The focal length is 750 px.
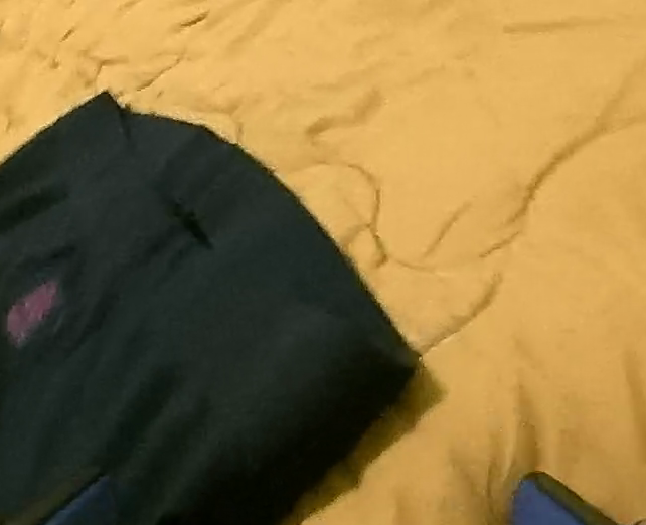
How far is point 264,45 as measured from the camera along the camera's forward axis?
35.5 centimetres

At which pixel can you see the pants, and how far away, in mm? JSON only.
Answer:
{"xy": [126, 322], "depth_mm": 245}

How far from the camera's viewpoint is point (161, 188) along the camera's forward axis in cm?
30.0

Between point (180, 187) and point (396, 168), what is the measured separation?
0.309ft

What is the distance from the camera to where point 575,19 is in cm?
25.2

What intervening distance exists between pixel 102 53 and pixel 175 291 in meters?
0.304

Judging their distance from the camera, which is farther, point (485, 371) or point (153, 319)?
point (153, 319)

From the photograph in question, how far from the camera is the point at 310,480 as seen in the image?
0.160 meters

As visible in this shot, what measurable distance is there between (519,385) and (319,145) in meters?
0.142

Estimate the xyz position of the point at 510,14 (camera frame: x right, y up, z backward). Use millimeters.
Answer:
(71, 94, -270)

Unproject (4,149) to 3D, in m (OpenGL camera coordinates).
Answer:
(-0.207, 0.076, -0.458)

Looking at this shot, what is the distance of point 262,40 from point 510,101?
163 mm

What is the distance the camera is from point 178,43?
0.420 metres

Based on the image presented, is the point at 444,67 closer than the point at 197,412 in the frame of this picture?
No

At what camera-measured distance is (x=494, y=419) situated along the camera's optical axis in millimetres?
153

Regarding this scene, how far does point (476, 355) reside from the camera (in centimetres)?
16.9

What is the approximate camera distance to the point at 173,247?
262 mm

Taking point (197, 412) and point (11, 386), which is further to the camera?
point (11, 386)
